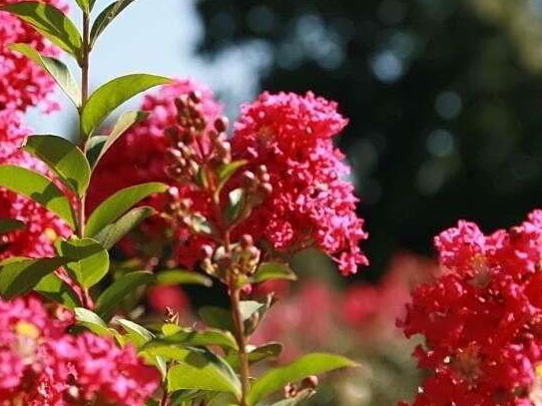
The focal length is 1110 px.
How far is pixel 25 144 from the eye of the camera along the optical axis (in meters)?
1.51

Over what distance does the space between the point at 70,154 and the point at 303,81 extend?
2542 cm

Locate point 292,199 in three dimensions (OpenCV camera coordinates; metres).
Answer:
(0.03, -0.01, 1.57)

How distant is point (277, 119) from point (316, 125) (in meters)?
0.06

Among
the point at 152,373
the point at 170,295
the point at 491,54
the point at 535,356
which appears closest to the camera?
the point at 152,373

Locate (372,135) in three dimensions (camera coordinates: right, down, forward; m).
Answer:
(2.48, -1.66, 27.22)

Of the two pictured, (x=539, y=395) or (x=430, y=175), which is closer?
(x=539, y=395)

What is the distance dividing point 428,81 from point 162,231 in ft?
84.7

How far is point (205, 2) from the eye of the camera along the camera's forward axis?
27.6m

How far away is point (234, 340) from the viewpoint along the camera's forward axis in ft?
4.19

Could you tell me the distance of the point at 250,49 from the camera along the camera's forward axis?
27837 mm

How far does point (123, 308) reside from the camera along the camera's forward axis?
190 cm

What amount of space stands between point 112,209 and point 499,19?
84.5ft

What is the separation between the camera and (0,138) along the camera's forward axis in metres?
1.73

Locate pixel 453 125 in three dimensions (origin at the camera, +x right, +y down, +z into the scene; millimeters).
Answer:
(4414, -1889, 27156)

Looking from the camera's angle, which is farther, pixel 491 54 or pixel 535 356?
pixel 491 54

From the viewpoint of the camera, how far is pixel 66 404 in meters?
1.30

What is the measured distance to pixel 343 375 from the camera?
21.1 ft

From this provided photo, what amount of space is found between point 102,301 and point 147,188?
188 mm

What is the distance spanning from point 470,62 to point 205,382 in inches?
1032

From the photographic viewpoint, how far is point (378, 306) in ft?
30.9

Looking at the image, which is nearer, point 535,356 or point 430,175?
point 535,356

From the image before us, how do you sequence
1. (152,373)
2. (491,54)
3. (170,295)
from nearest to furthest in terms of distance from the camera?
(152,373) < (170,295) < (491,54)
